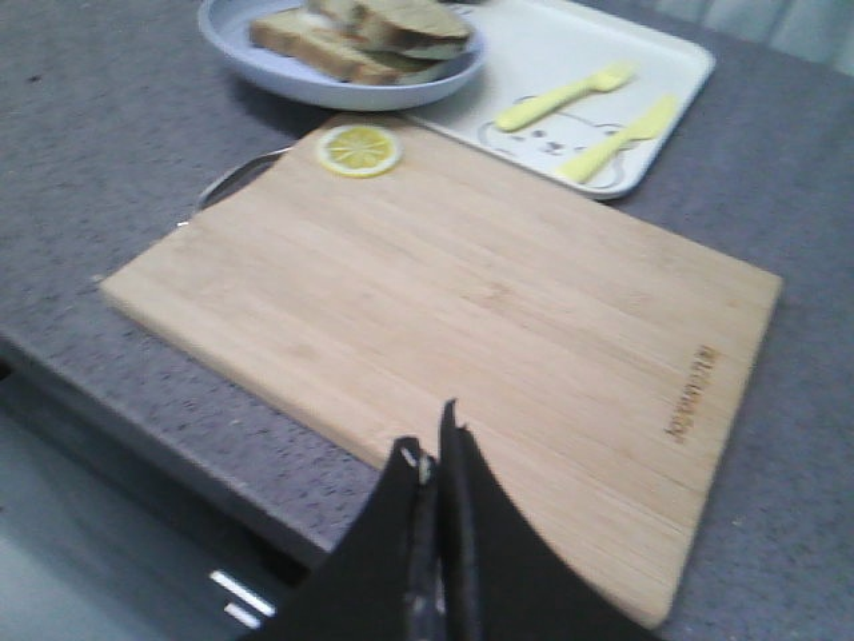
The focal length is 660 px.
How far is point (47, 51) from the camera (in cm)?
54.6
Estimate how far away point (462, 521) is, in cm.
8.4
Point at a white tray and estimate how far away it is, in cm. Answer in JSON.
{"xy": [543, 43], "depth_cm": 62.3}
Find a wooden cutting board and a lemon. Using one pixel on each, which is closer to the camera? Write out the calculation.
Wooden cutting board: at (591, 337), depth ≈ 36.7 cm
Lemon: at (351, 150), depth ≈ 45.9 cm
Compare the depths: 36.7 < 45.9
Closer: wooden cutting board
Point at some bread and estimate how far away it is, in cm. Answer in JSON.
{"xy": [288, 32], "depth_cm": 51.3}
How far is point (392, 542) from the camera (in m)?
0.079
